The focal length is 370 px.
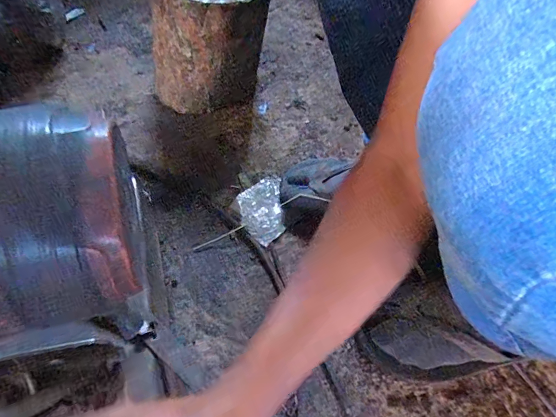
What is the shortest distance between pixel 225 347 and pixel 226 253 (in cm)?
12.6

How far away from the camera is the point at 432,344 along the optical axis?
421 millimetres

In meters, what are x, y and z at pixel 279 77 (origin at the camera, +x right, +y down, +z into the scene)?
(0.002, -0.278, 0.778)

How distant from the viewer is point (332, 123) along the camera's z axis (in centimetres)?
70.8

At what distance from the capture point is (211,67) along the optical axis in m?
0.600

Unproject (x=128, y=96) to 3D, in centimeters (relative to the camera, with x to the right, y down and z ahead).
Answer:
(-28.7, -21.4, 68.9)

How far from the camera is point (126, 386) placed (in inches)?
13.12

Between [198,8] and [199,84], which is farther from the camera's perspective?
[199,84]

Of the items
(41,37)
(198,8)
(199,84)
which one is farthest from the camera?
(41,37)

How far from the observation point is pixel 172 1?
20.69 inches

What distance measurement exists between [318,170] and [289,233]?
0.109 meters

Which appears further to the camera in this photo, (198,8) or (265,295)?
(198,8)

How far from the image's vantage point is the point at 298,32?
2.985ft

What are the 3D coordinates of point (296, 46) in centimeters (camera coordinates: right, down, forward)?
(4.2, -38.0, 86.5)

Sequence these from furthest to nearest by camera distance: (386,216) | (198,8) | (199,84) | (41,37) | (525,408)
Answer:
(41,37) → (199,84) → (198,8) → (525,408) → (386,216)

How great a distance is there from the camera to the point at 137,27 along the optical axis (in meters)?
0.874

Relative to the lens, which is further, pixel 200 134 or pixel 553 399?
pixel 200 134

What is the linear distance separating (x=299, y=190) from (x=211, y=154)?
7.01 inches

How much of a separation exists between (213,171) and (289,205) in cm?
14.4

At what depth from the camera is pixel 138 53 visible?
790 mm

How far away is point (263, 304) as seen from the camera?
46.1cm

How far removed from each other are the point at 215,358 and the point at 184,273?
0.381ft
